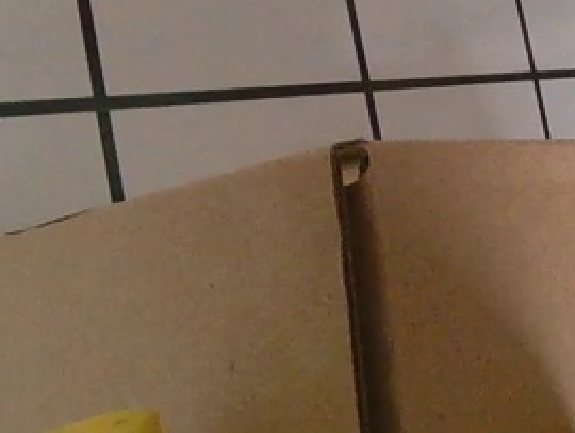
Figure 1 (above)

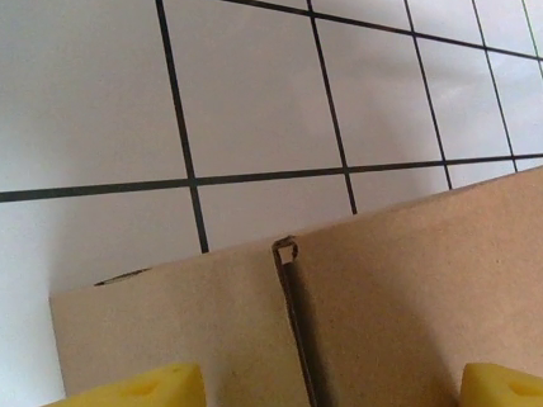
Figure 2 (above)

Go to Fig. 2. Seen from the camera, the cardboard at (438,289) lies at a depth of 9 cm.
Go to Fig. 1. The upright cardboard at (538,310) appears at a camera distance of 9 cm.
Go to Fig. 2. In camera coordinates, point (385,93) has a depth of 33 cm.
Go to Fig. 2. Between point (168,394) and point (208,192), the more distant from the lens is point (208,192).
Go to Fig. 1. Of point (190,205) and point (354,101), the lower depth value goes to point (190,205).
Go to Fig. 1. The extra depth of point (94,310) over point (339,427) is 4 cm.
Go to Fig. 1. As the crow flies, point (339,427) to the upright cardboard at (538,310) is 3 cm.
